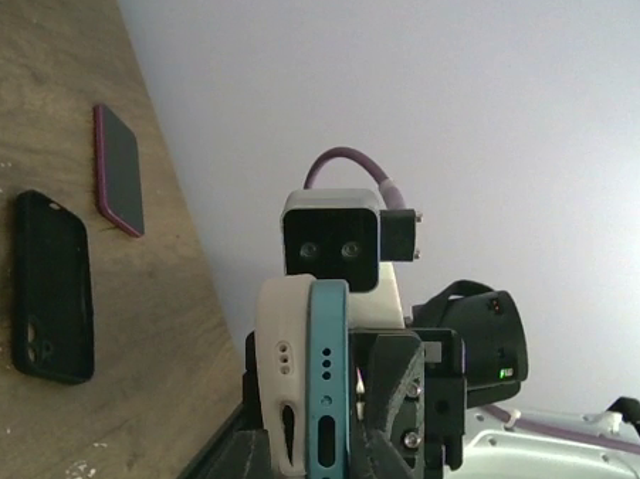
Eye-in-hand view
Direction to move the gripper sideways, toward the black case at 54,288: left.
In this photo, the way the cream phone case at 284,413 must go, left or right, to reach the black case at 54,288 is left.
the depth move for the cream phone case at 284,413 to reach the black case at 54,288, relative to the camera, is farther
